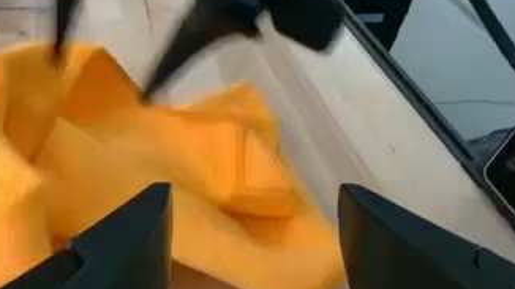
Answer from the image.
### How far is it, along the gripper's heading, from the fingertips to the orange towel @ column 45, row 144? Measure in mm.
141

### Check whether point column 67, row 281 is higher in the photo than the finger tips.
no

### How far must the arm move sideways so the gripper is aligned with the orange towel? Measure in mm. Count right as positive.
-94

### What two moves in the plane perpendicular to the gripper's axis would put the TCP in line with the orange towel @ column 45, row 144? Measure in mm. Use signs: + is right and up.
(-94, -47)

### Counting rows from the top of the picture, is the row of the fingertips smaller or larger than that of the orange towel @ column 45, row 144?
larger

